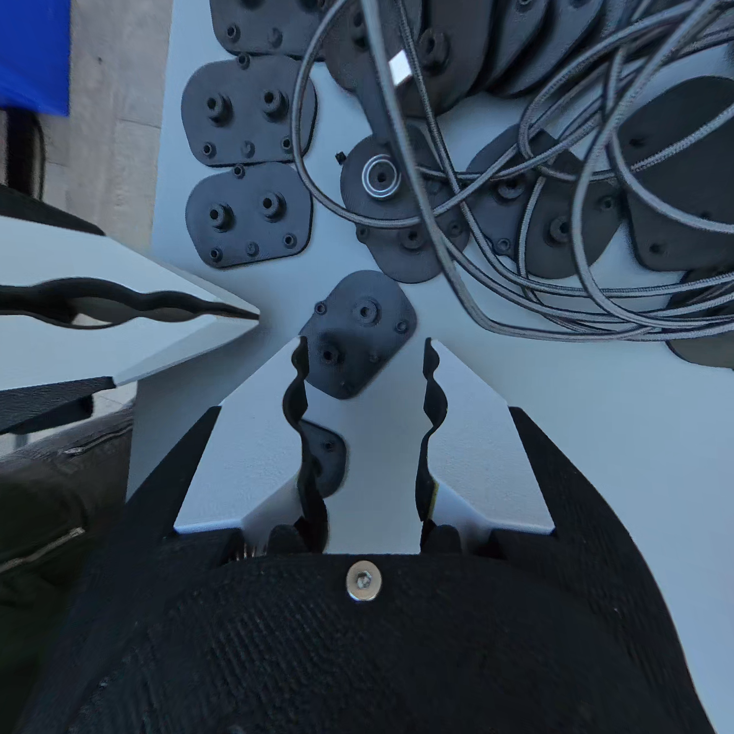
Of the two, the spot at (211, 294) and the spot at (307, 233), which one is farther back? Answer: the spot at (307, 233)
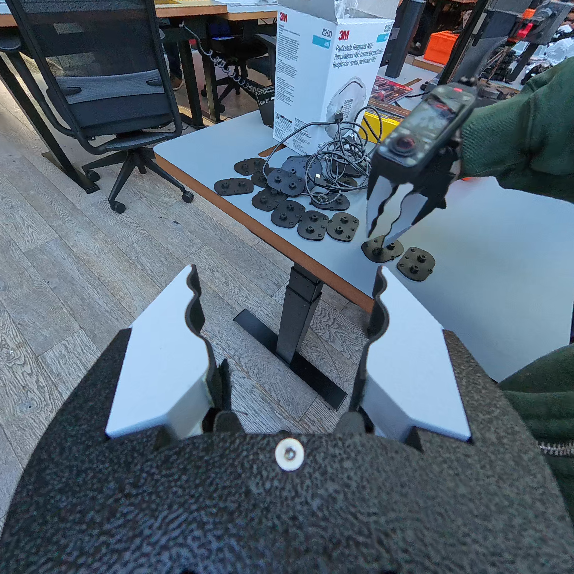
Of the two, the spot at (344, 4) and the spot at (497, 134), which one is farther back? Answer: the spot at (344, 4)
